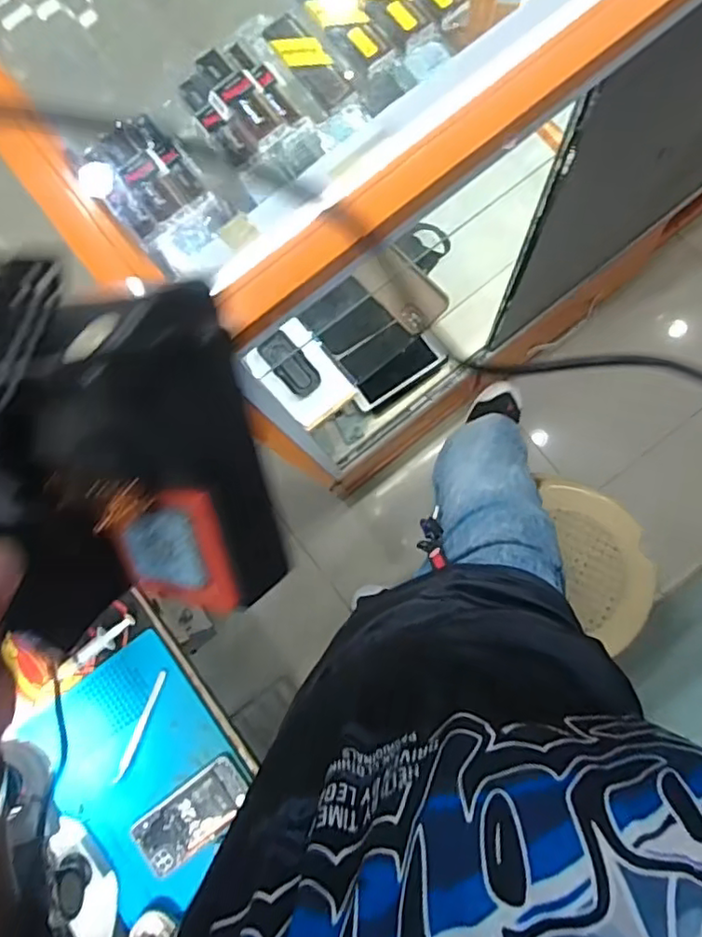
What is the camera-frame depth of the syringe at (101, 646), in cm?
83.1
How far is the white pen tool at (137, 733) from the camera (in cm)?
81.7
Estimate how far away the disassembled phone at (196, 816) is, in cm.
79.5
